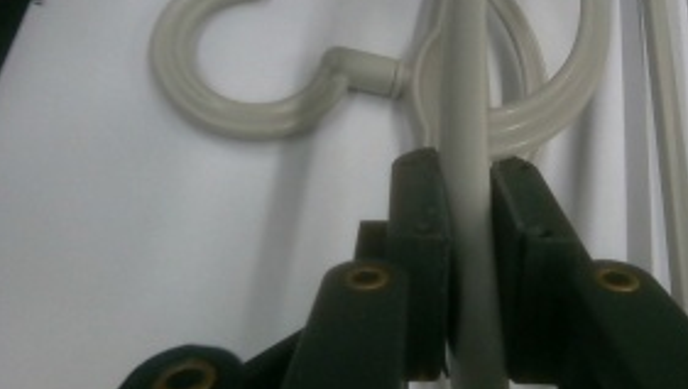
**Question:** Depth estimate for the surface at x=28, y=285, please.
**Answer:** 15.7 cm.

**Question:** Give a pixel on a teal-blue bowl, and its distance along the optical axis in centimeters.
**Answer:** No teal-blue bowl in this image.

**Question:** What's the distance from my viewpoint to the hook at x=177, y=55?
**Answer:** 17.9 cm.

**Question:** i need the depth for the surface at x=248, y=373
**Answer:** 6.5 cm.

